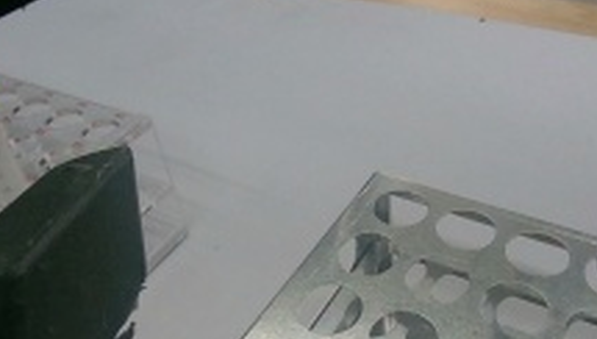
Input: Which would the camera see as farther away: point (x=56, y=1) or point (x=429, y=59)? Reply in plain English.
Output: Point (x=56, y=1) sits farther back.
Input: Which would the camera see as farther away: point (x=587, y=287) or point (x=470, y=76)? Reply in plain English.
Output: Point (x=470, y=76) sits farther back.
Input: Which would the camera see as farther away: point (x=156, y=245) or point (x=31, y=40)? Reply in plain English.
Output: Point (x=31, y=40) sits farther back.
Input: Say the depth of point (x=159, y=6). [centimetres] Reply in plain English.
Output: The depth is 54.7 centimetres.
Input: How far do you reckon point (x=156, y=245) is from point (x=470, y=76)? [centimetres] Reply in plain English.
Output: The distance is about 23.2 centimetres.
